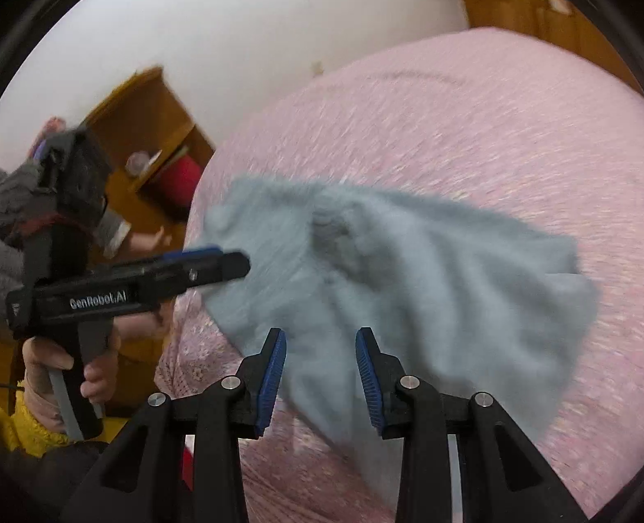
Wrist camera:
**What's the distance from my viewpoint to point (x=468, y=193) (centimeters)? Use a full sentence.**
The distance from the camera to point (x=468, y=193) is 20cm.

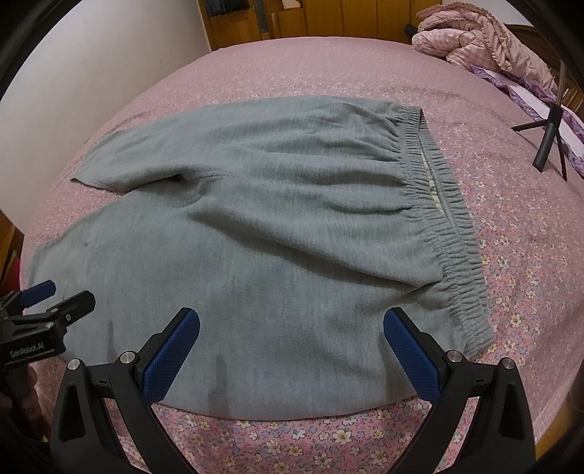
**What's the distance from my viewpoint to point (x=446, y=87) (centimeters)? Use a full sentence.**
The distance from the camera to point (x=446, y=87) is 32cm.

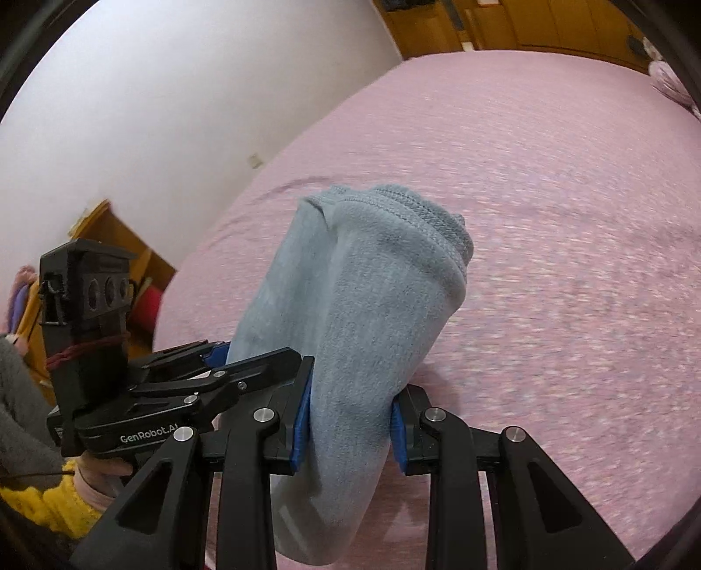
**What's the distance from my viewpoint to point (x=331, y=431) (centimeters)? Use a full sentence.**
The distance from the camera to point (x=331, y=431) is 9cm.

